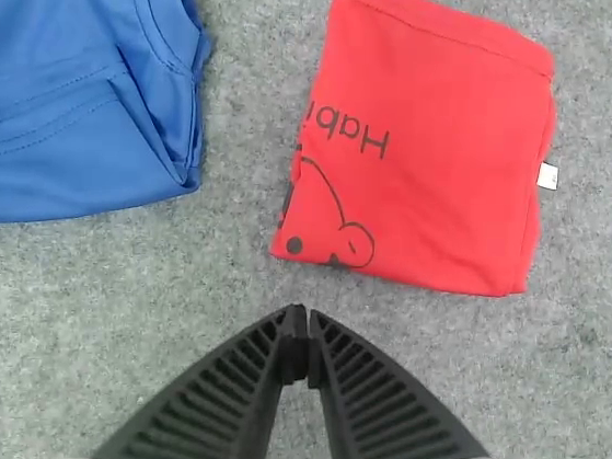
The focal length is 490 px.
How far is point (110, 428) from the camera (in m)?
0.262
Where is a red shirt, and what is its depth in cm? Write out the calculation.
Position in the image: (424, 139)
Endpoints: (395, 280), (461, 12)
Apparent size = √((461 − 395)² + (280 − 12)²) = 276 px
Physical size ≈ 16.2 cm
Distance = focal length × physical size / apparent size = 490 × 16.2 / 276 = 28.8 cm
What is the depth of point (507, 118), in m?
0.294
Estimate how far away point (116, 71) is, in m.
0.259
